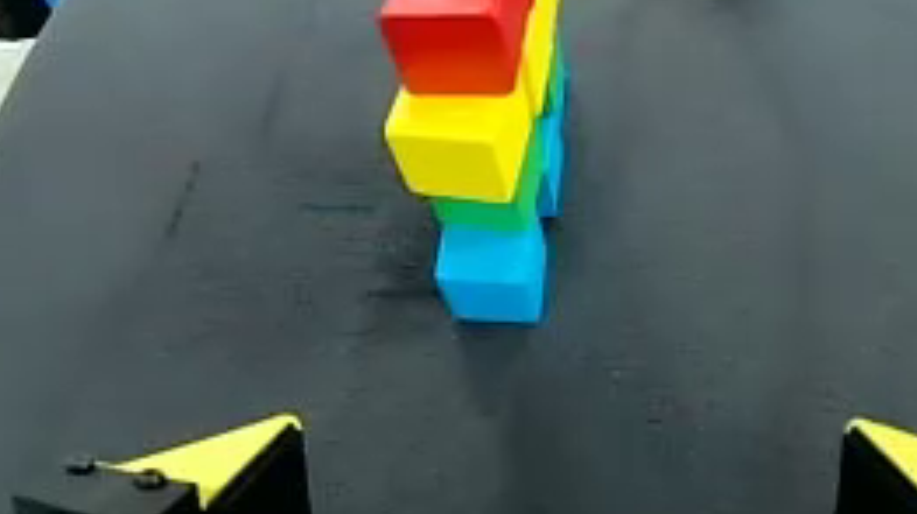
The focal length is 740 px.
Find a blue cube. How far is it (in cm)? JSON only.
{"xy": [484, 267], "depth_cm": 23.0}
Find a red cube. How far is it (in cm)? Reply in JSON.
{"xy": [453, 15], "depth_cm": 17.3}
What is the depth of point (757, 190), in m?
0.273
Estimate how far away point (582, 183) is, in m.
0.283
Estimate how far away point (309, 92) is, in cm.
32.9
